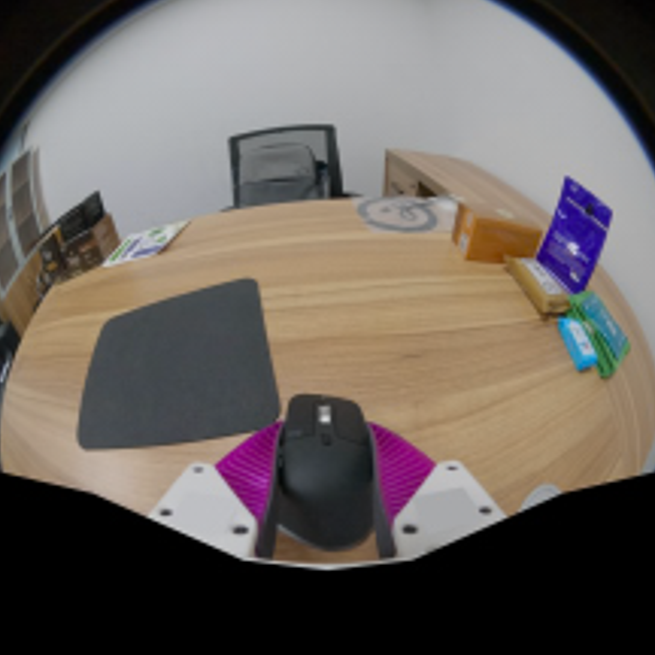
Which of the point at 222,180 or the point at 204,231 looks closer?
the point at 204,231

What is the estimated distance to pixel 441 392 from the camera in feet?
0.724

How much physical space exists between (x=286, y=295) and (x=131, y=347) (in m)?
0.210

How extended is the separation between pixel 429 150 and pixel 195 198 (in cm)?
155.3

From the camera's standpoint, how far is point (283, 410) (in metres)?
0.214

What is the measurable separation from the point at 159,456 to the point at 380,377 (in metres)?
0.217

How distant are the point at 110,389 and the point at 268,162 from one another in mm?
854

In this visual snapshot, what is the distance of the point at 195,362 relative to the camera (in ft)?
0.812

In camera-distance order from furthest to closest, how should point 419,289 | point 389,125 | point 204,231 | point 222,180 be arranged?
point 222,180 → point 389,125 → point 204,231 → point 419,289

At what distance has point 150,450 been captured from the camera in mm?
182

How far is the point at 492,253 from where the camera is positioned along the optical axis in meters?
0.350

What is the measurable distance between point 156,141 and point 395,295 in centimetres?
182.7

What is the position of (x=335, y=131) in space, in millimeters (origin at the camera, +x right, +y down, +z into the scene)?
(30, -773, 838)

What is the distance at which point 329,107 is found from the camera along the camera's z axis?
112.4 cm

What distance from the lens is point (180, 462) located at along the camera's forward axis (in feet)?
0.585

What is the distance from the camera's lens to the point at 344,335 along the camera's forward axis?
0.271 metres

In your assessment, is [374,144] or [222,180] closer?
[374,144]

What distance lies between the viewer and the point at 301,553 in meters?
0.133

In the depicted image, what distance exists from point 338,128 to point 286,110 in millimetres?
327

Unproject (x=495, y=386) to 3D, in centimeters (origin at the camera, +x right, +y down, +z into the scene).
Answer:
(16.6, 5.8, 21.9)

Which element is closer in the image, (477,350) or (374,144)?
(477,350)

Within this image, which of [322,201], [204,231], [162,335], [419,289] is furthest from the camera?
[322,201]

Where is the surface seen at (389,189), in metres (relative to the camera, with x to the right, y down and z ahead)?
(0.300, -0.668, 1.138)
